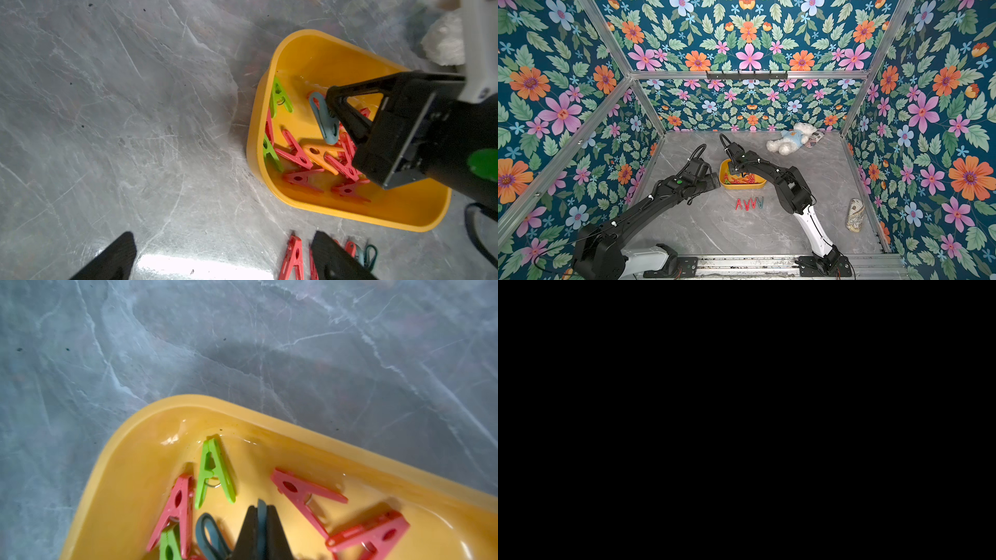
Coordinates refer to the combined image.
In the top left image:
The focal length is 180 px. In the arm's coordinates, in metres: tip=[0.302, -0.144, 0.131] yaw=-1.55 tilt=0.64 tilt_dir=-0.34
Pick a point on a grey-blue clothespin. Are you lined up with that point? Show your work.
Grey-blue clothespin: pixel (325, 126)
Where the gripper would land, going straight down: (201, 197)
Offset right in the picture ~ 0.129 m
Offset up in the picture ~ 0.074 m
Picture right, in the arm's axes = (cos(yaw), sin(yaw)) = (cos(-1.55), sin(-1.55)) = (0.021, -1.000)
Picture up, in the arm's axes = (-sin(yaw), cos(yaw)) = (1.000, 0.021)
Move = offset right * picture right + offset up * picture up = 0.129 * (0.021, -1.000) + 0.074 * (1.000, 0.021) = (0.077, -0.127) m
Target = tip + move = (0.302, -0.144) + (0.077, -0.127) = (0.379, -0.271) m
Length of the move = sqrt(0.077**2 + (-0.127)**2) = 0.149 m
Lined up (within 0.02 m)? 0.149 >= 0.02, so no
